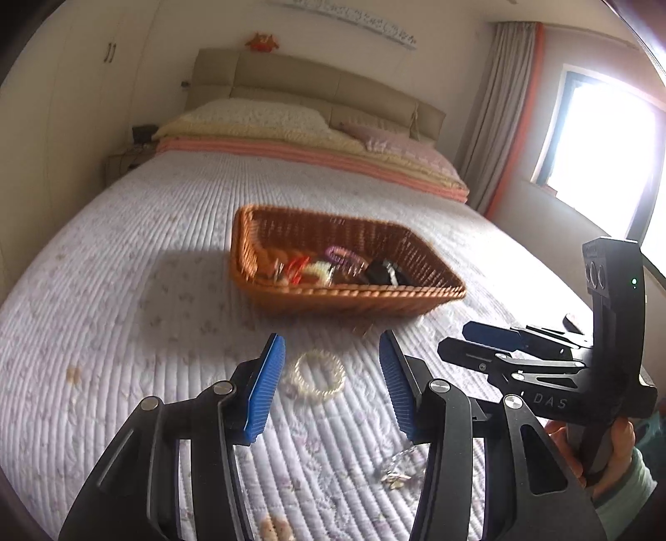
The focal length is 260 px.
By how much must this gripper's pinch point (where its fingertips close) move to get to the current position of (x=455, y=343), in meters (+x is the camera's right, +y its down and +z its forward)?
(0.085, 0.012, 0.029)

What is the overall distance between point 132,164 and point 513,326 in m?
1.830

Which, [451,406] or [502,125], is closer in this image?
[451,406]

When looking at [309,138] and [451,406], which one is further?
[309,138]

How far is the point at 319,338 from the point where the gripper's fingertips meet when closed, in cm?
13.3

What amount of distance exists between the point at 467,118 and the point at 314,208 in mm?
2221

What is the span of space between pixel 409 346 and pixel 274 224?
24.2 cm

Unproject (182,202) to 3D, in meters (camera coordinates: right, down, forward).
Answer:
(-0.303, -0.148, 0.439)

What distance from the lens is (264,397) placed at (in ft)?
0.283

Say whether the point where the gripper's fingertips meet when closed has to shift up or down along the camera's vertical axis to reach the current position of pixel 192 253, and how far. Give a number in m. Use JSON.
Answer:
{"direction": "up", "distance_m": 0.065}

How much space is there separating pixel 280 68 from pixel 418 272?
62.58 inches

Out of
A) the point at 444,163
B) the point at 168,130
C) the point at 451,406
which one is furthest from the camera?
the point at 444,163

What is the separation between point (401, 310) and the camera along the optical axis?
30.7 centimetres

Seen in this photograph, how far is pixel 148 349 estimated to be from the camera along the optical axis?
181 mm

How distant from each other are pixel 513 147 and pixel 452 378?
7.025 feet

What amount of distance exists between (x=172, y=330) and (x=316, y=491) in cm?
19.1

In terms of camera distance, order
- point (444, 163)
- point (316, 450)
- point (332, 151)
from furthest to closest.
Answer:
point (444, 163), point (332, 151), point (316, 450)

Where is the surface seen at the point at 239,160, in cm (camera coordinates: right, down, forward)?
(-34.6, -42.3, 83.5)

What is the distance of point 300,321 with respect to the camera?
0.269 meters

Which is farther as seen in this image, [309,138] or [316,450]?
[309,138]

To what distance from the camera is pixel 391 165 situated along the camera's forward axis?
120.9cm

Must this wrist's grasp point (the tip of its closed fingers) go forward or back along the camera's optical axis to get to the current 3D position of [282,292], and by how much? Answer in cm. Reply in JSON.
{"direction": "forward", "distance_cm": 8.0}

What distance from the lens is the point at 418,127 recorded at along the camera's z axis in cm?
166.5

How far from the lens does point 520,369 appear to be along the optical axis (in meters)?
0.112

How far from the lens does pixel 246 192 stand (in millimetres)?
563

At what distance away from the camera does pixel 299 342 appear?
24.6cm

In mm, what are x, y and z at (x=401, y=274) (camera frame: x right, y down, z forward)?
(92, -2, 338)
